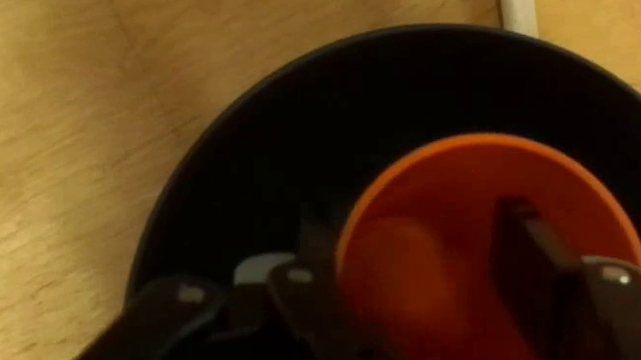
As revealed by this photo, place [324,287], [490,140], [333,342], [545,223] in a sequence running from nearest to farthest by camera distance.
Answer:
[333,342] < [324,287] < [545,223] < [490,140]

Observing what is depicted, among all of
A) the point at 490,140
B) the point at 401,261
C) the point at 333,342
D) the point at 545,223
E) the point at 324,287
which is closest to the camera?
the point at 333,342

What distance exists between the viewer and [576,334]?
0.409 ft

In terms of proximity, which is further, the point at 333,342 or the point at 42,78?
the point at 42,78

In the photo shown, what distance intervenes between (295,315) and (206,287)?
0.055ft

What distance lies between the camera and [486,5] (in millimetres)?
268

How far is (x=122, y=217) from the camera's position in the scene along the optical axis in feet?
0.800

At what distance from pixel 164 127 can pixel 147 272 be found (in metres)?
0.079

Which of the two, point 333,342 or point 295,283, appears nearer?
point 333,342

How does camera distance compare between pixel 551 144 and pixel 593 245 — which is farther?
pixel 551 144

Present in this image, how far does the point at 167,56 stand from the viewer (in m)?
0.252

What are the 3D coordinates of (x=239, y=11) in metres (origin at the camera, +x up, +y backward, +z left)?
(0.061, -0.257, 0.030)

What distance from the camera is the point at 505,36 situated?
196mm

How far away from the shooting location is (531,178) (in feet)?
0.603

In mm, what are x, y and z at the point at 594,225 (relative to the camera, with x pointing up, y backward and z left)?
(-11, -177, -66)

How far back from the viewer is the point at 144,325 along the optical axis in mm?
109

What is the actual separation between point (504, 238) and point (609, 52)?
141 millimetres

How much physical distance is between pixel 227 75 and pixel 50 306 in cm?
10.0

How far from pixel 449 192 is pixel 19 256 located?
0.472 ft

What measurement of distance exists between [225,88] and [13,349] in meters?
0.114

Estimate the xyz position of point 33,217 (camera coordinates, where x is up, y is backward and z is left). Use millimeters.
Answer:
(-13, -240, 98)

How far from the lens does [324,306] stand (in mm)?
114

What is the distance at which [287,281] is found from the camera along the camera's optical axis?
0.408 ft
